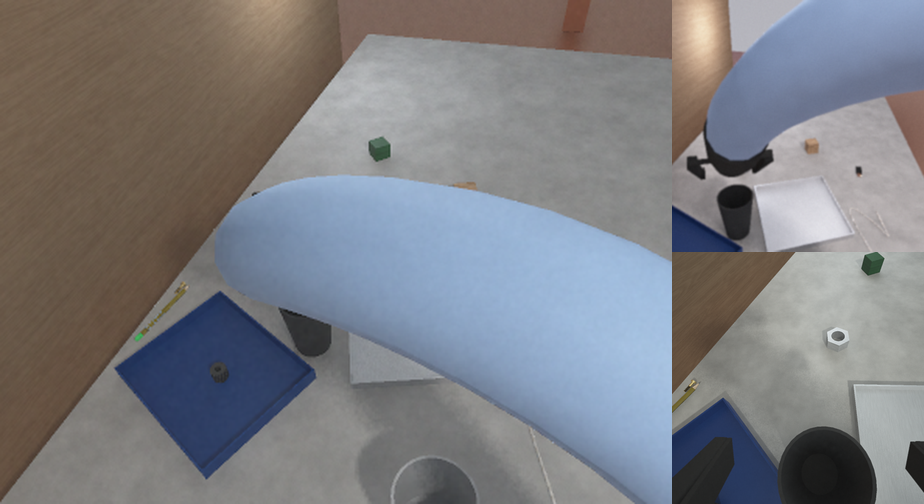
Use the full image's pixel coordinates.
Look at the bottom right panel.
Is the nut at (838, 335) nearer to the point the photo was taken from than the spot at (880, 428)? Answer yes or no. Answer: no
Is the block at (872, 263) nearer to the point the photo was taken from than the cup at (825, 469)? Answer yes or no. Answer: no
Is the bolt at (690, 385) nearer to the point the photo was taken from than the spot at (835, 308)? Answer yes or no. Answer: yes
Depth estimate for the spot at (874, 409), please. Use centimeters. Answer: 26 centimeters
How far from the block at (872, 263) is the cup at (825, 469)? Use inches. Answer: 18 inches
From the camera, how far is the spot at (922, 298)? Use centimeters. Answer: 37 centimeters
